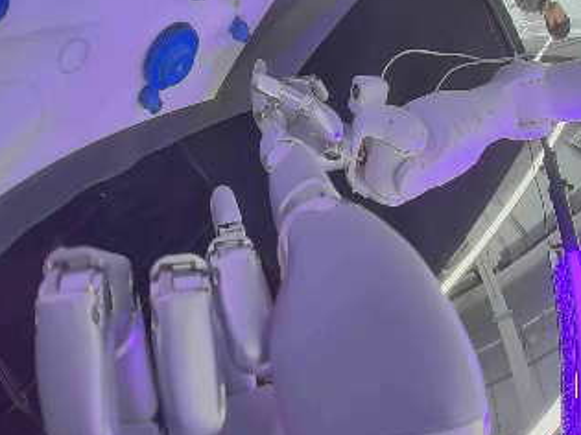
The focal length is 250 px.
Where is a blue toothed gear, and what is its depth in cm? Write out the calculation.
Position in the image: (168, 59)
Edges: (154, 89), (186, 25)
Size in pixels = √((186 - 154)² + (89 - 25)²) = 72 px
True size ≈ 5.7 cm
Depth = focal length × true size / size in pixels = 250 × 5.7 / 72 = 19.8 cm
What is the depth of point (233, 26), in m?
0.251
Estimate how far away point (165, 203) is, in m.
0.754
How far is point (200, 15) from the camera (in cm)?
19.8
